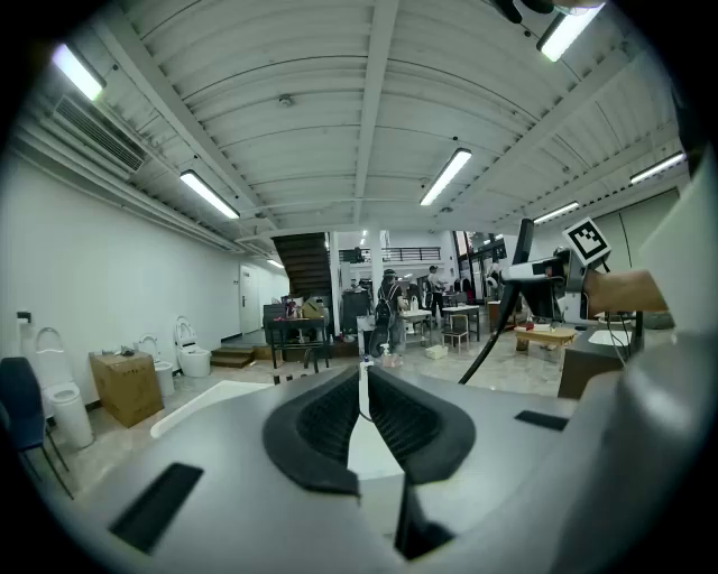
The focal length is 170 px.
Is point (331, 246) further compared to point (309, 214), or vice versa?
point (331, 246)

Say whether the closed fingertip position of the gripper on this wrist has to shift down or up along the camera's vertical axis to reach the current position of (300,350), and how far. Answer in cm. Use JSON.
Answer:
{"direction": "down", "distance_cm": 116.1}

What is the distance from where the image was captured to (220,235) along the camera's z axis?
281.5cm

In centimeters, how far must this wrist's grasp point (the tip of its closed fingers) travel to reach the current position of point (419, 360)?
295.7

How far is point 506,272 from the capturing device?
0.795ft

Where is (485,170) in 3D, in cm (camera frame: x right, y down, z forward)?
(186.5, -170.8, 185.8)

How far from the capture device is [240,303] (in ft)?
13.355

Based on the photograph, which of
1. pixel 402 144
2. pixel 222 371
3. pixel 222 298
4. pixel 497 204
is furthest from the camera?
pixel 222 298

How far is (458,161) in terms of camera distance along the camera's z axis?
143.3 centimetres

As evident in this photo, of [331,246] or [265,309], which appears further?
[331,246]

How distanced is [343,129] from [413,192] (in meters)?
1.602

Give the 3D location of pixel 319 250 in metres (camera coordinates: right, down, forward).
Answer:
(-0.991, -0.882, 4.076)

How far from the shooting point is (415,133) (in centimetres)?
140.5

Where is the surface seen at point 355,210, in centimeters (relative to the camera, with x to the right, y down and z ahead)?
(-7.2, -136.1, 286.8)

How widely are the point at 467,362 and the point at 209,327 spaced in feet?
15.884

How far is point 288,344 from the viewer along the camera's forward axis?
2.871 meters

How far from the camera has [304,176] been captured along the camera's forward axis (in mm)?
2020

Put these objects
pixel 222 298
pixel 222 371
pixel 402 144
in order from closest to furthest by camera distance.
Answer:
pixel 402 144 → pixel 222 371 → pixel 222 298

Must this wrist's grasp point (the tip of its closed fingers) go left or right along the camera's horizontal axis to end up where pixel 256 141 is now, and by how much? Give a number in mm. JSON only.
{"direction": "left", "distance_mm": 1100}

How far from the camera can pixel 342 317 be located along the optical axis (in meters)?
3.588

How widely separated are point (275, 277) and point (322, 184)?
13.111 ft

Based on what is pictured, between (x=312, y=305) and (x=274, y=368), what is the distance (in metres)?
1.322

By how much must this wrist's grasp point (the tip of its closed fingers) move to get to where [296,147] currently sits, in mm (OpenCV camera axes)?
(-703, -1604, 1395)

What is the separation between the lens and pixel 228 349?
9.595ft

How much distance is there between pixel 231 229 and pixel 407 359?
444.7 centimetres

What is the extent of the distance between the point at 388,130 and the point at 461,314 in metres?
3.058
